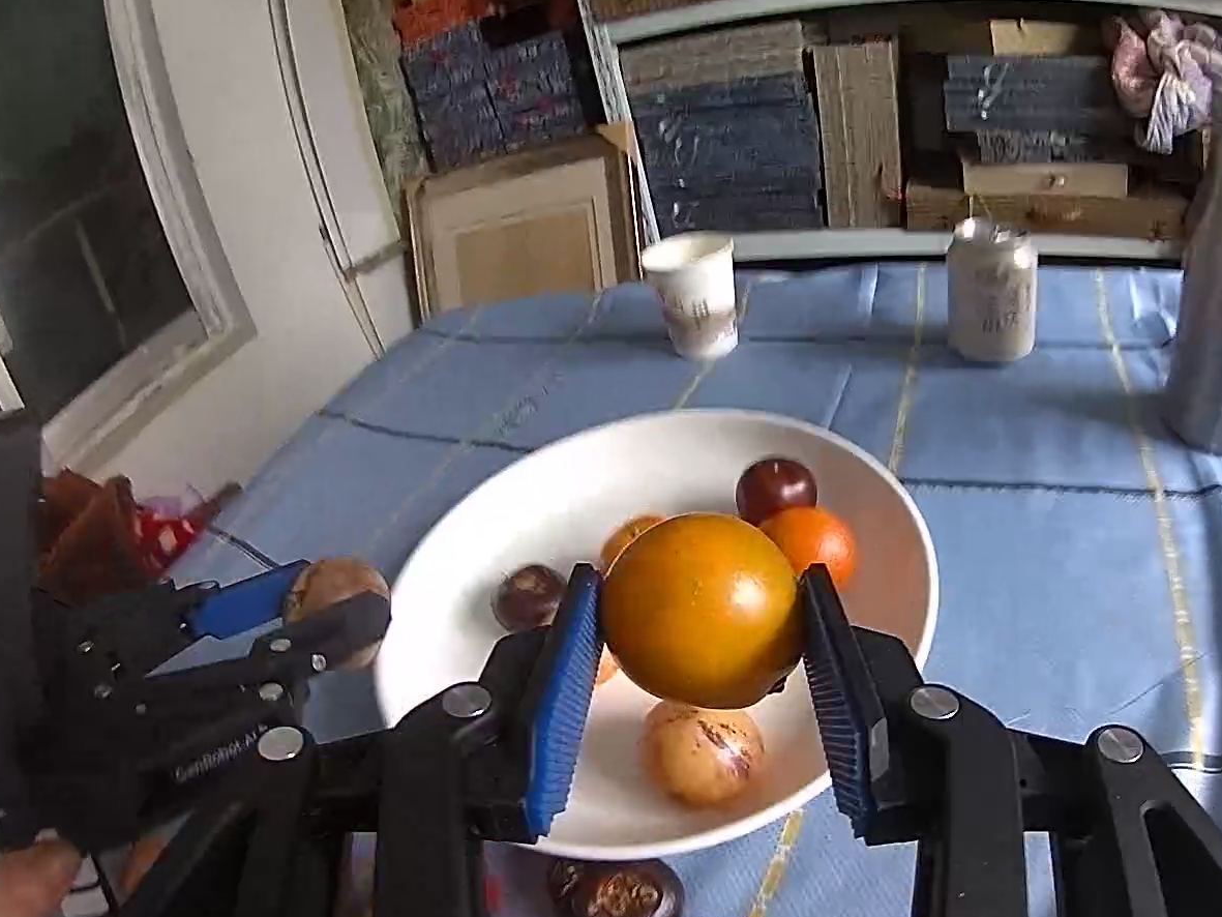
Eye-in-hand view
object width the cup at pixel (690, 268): 0.06 metres
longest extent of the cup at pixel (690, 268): 0.10 metres
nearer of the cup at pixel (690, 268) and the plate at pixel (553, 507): The plate
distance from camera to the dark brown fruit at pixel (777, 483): 0.30 metres
